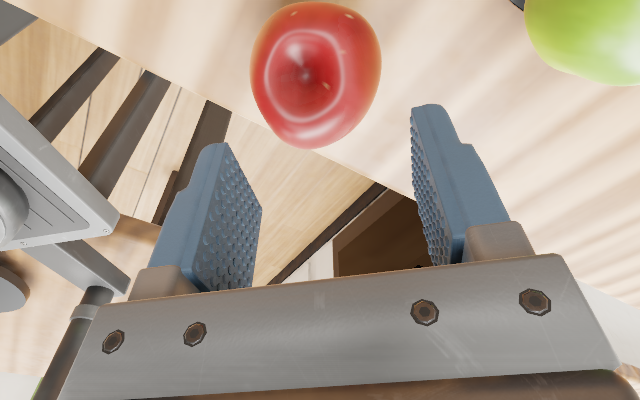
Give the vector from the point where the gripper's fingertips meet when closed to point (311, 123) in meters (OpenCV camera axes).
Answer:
(-0.006, -0.017, 0.006)

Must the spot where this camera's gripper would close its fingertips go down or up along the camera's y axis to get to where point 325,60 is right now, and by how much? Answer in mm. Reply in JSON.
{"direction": "up", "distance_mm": 40}

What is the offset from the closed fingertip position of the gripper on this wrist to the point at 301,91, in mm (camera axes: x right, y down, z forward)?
(-10, -31, 10)

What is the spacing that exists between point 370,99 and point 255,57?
0.164ft

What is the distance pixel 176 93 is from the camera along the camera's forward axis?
4.004ft

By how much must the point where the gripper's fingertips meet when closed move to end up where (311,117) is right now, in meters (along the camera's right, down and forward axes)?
(-0.006, -0.019, 0.006)

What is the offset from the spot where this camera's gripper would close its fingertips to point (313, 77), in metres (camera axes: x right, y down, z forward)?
(-0.005, -0.037, 0.011)

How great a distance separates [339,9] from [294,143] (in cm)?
5.4

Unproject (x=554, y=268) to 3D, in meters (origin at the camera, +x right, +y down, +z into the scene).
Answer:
(0.041, 0.012, 0.060)

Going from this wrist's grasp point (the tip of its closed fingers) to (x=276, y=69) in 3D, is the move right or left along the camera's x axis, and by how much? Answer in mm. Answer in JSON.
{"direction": "left", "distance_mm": 19}

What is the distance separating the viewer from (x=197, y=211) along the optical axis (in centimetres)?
10.1

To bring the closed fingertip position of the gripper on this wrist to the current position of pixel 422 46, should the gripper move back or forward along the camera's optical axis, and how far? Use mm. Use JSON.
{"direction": "forward", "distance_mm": 64}

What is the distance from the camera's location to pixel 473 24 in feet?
0.610

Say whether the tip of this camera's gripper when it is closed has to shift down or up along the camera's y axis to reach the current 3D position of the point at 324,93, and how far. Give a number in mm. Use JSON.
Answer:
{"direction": "up", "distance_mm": 29}

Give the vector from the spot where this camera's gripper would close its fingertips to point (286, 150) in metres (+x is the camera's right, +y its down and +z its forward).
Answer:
(-0.138, -0.188, 1.283)

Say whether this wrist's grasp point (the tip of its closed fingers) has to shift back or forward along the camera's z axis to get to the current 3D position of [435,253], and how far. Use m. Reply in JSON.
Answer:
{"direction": "back", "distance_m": 0.029}

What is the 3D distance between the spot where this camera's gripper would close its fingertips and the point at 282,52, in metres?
0.046

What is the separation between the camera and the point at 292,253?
6.458 ft

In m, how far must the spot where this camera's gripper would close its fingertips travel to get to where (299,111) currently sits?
0.025

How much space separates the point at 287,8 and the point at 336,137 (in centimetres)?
5.4
